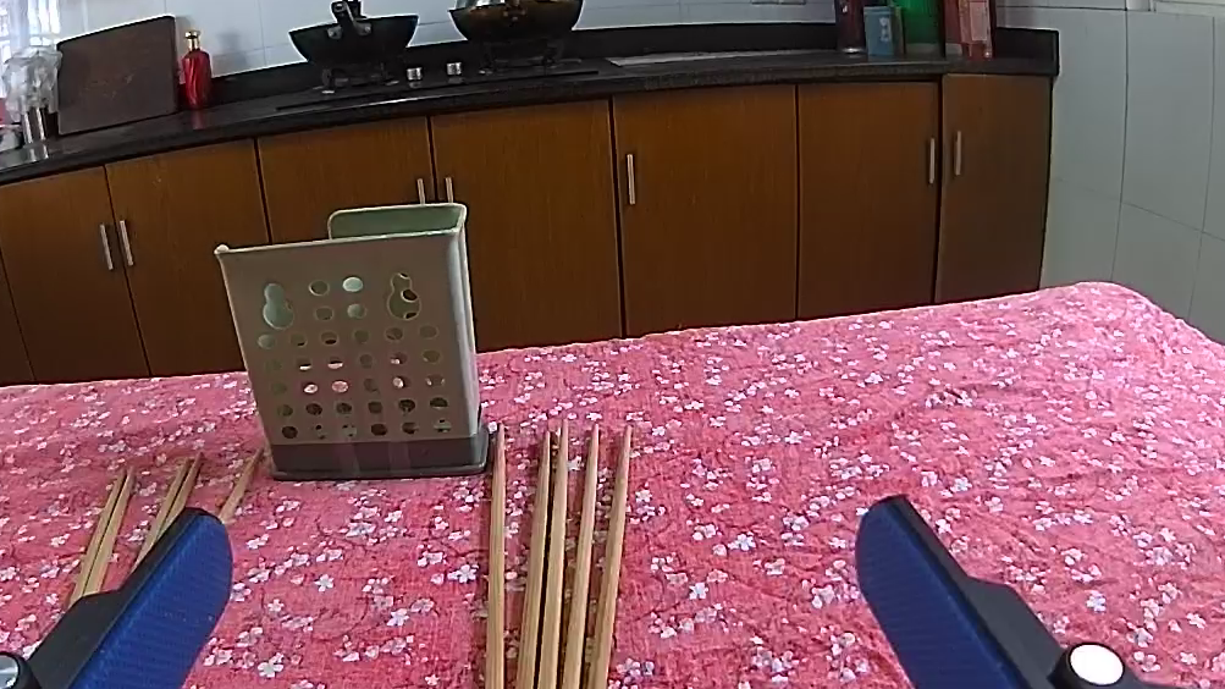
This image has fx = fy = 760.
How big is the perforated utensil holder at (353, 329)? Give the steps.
Actual span ≈ 15.4 cm
Opposite edges: (338, 212), (363, 478)
Span in the image = sqrt((363 - 338)^2 + (478 - 212)^2) = 267 px
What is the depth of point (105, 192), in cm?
148.8
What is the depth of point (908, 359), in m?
0.50
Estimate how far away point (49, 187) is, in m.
1.47
